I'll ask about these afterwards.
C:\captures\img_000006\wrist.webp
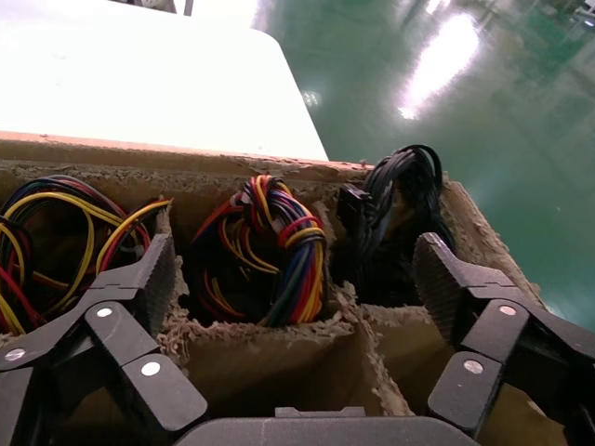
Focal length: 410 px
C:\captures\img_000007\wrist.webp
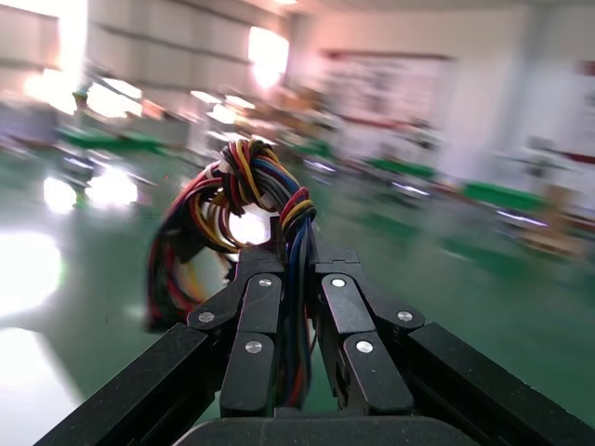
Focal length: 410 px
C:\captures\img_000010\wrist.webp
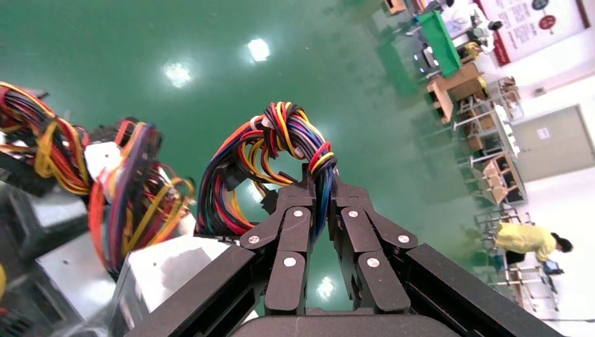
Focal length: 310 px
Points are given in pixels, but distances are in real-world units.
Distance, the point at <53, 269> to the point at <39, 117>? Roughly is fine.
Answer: 13 cm
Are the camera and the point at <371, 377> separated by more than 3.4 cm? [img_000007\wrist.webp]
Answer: Yes
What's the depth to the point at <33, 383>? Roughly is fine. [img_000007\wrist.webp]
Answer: 79 cm
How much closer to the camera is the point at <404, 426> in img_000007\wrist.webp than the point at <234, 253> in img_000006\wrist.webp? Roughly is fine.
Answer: 16 cm
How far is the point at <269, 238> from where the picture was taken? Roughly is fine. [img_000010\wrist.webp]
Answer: 10 cm
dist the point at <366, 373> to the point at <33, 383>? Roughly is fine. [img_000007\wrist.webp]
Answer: 95 cm
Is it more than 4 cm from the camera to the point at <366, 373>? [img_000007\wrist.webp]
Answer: Yes
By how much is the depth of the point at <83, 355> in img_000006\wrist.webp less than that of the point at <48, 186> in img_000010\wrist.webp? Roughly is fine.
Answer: 18 cm
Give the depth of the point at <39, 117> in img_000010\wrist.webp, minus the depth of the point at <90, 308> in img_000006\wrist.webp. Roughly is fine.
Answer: 16 cm
